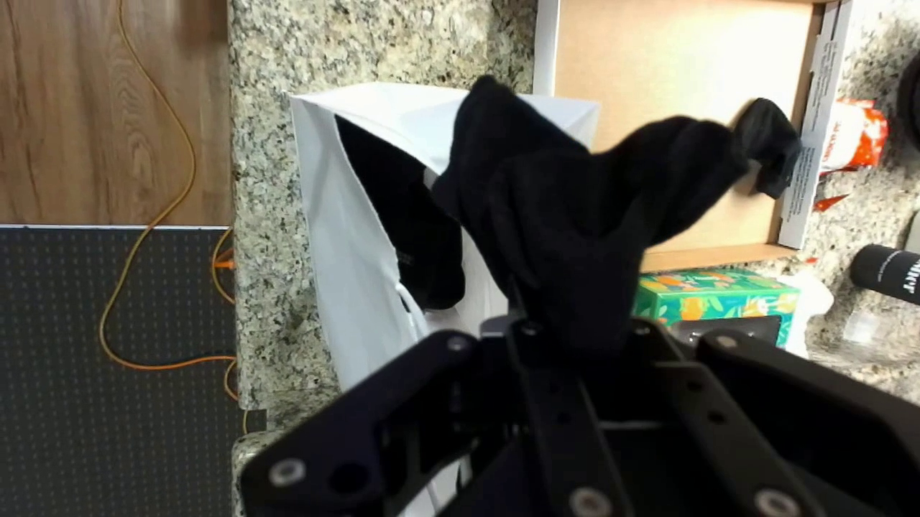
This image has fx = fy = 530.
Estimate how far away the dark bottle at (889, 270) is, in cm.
78.3
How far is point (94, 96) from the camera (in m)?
1.137
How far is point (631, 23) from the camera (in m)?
0.584
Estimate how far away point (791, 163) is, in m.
0.680
